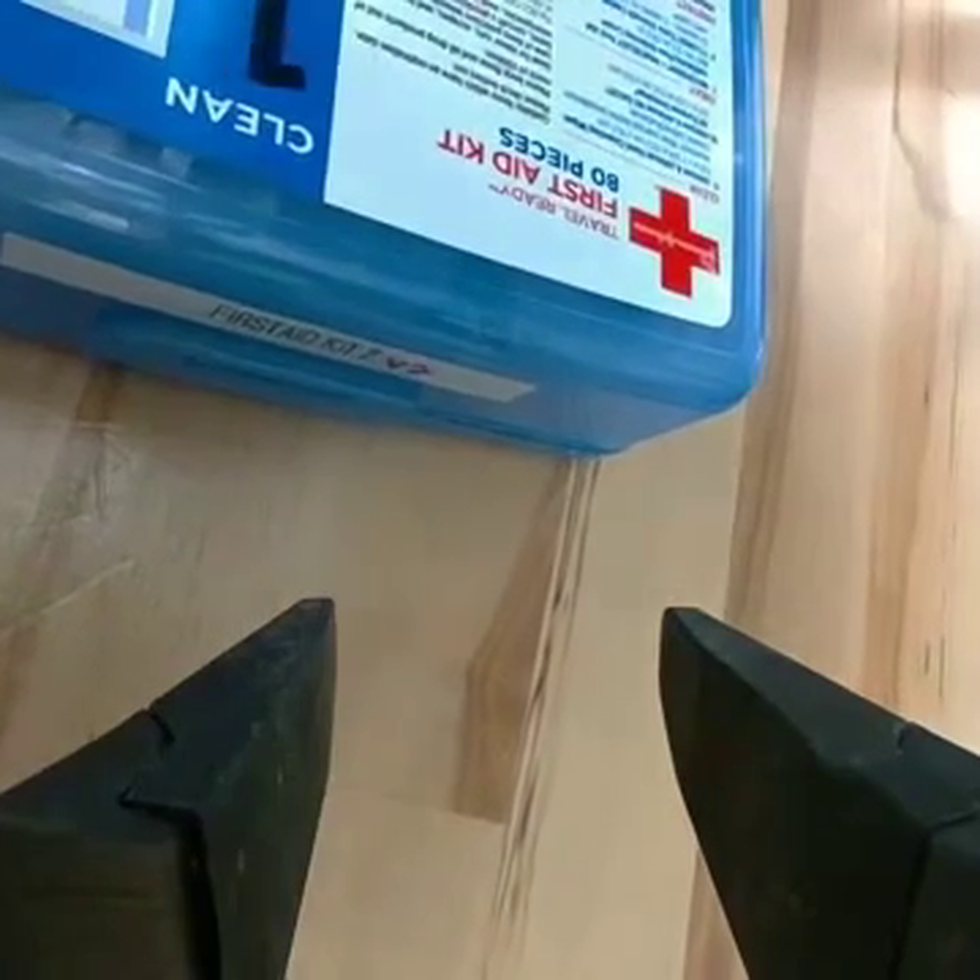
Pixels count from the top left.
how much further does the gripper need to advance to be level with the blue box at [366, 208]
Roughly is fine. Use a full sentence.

Along where the gripper points, the separation between its tips and the blue box at [366, 208] is 2 centimetres.

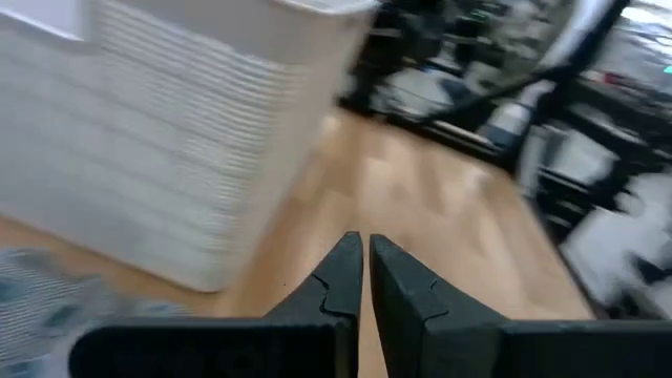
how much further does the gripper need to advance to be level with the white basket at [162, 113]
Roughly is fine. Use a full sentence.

Along where the gripper points, the separation between its tips and the white basket at [162, 113] is 9 centimetres.

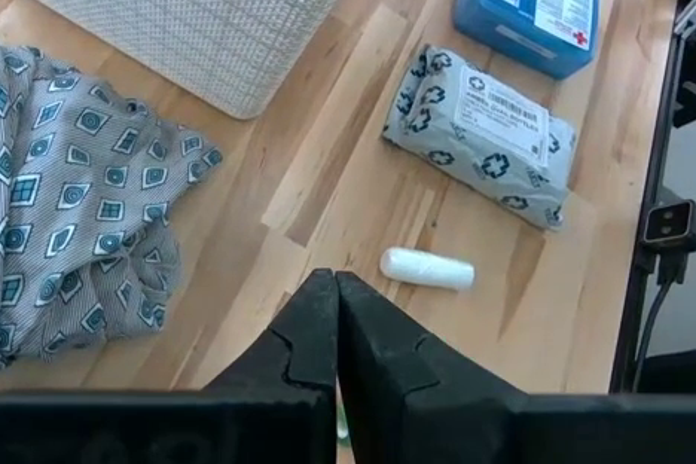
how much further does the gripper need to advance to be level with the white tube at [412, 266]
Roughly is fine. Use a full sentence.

Along where the gripper points, the separation between its tips and the white tube at [412, 266] is 26 centimetres.

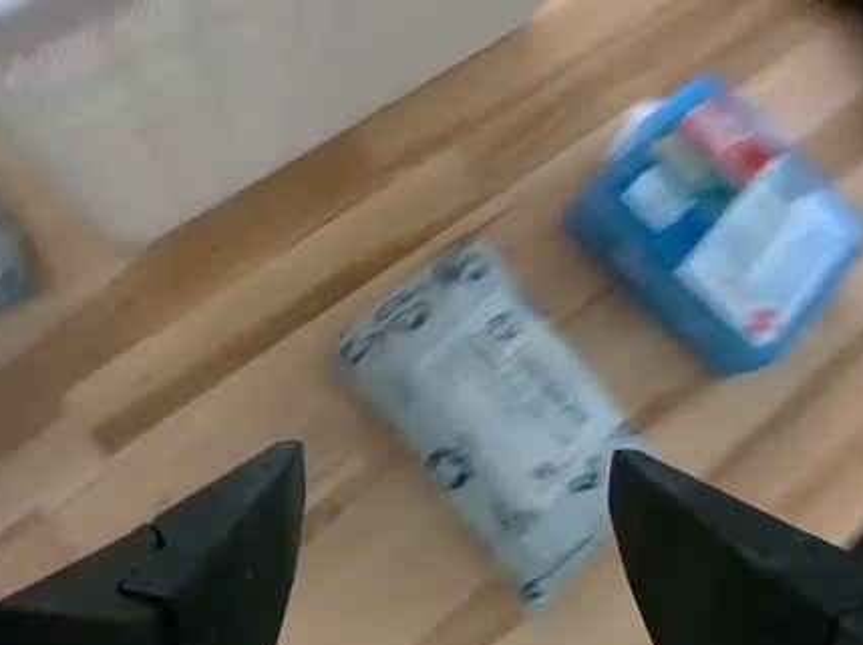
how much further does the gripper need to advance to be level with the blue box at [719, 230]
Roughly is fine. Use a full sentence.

Along where the gripper points, the separation between its tips and the blue box at [719, 230] is 30 centimetres.

